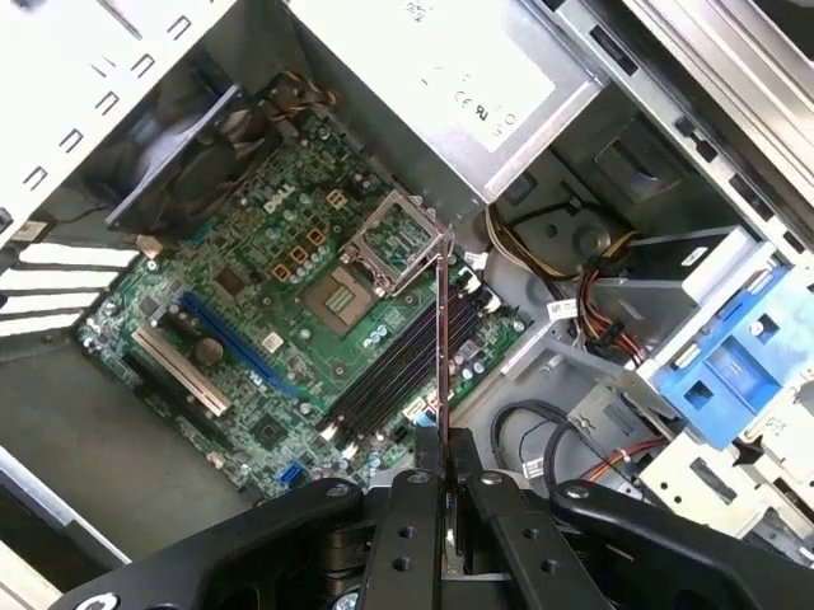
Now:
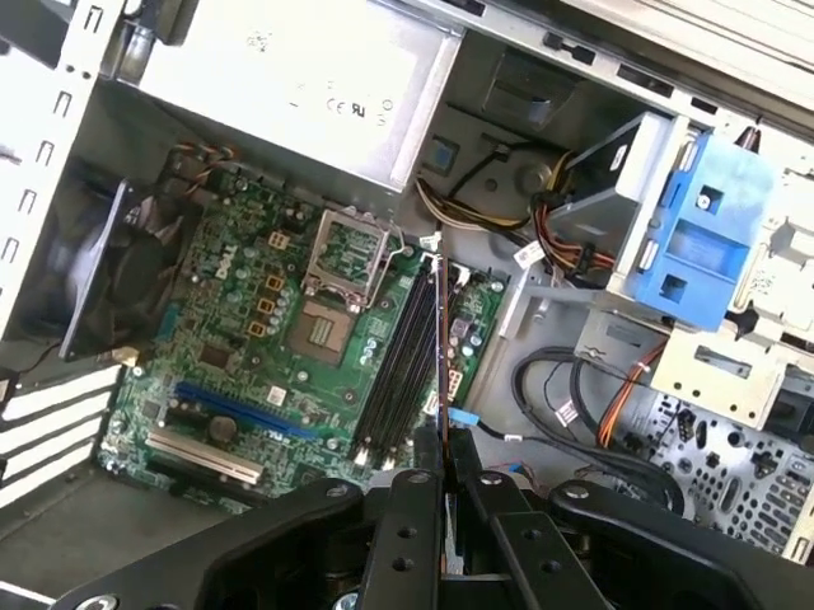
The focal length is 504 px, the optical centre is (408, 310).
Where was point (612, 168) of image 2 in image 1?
[684, 263]
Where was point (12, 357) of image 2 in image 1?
[58, 203]
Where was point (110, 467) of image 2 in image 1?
[86, 343]
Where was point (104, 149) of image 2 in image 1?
[225, 47]
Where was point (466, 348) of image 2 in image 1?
[466, 371]
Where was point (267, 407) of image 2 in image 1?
[259, 349]
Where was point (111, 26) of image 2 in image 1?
out of view
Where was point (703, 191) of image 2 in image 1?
[762, 319]
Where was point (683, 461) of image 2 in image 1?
hidden
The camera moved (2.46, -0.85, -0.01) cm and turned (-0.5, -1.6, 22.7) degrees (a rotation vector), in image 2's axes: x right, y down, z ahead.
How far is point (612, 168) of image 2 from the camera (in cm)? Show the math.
Same point in image 1: (684, 263)
Lens distortion: small
With the camera's turn undone = (684, 263) rotated by (0.5, 1.6, -22.7) degrees = (661, 151)
Parallax in x = 661 − 612 = 49 px
Pixels from centre = 661 − 408 = 253 px
Depth = (focal length × move right − pixels from centre × move ahead) ÷ parallax = (504 × 2.46 − 253 × (-0.01)) ÷ 49 = (1239.84 − (-2.53)) ÷ 49 = 1242.37 ÷ 49 = 25.4 cm
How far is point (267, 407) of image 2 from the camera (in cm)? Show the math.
Same point in image 1: (259, 349)
Lens distortion: small
With the camera's turn undone = (259, 349) rotated by (0.5, 1.6, -22.7) degrees = (299, 396)
Parallax in x = 299 − 267 = 32 px
Pixels from centre = 299 − 408 = -109 px
Depth = (focal length × move right − pixels from centre × move ahead) ÷ parallax = (504 × 2.46 − (-109) × (-0.01)) ÷ 32 = (1239.84 − 1.09) ÷ 32 = 1238.75 ÷ 32 = 38.7 cm
